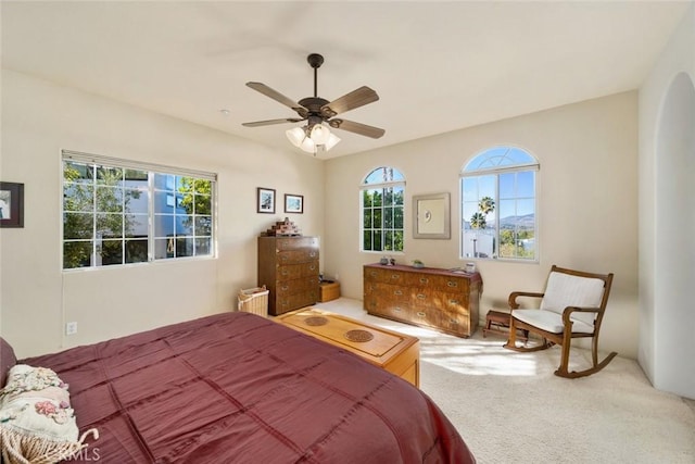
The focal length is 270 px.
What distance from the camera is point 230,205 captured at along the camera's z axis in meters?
4.09

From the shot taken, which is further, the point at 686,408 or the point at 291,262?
the point at 291,262

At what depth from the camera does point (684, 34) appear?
180cm

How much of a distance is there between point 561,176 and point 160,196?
487 cm

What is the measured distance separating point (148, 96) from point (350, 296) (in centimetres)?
408

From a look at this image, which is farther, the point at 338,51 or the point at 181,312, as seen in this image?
the point at 181,312

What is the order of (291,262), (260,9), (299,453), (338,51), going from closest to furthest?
(299,453)
(260,9)
(338,51)
(291,262)

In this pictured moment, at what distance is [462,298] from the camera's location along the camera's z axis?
3.36 metres

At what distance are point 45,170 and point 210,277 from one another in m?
1.99

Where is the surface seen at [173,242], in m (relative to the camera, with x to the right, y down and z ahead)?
(-2.30, 0.14, 3.61)

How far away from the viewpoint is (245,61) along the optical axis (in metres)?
2.31

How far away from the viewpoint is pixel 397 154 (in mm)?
4516

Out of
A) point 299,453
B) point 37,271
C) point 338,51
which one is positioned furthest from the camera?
point 37,271

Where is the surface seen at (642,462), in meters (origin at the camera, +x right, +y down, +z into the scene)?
(1.71, 1.34, 1.59)

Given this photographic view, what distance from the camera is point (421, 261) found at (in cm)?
423

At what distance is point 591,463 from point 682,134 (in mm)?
2561

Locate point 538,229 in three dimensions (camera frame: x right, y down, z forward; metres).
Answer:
(2.30, -0.03, 3.31)

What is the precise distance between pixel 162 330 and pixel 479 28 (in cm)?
303

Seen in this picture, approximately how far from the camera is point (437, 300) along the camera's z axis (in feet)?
11.7

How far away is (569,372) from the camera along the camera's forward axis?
8.21ft

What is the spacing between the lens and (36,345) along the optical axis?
260cm

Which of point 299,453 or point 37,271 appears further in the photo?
point 37,271

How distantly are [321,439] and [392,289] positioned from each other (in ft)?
10.4
